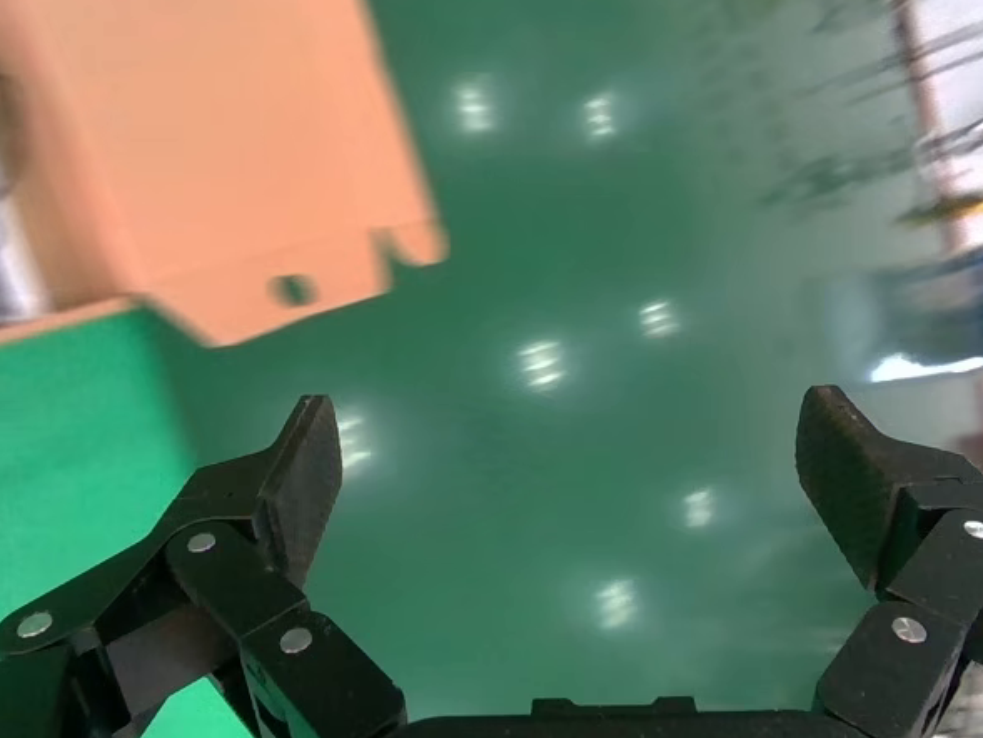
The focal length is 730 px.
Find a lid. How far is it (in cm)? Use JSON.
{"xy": [196, 149], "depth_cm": 40.9}
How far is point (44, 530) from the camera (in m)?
0.379
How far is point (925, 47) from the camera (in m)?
4.443
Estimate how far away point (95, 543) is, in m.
0.397
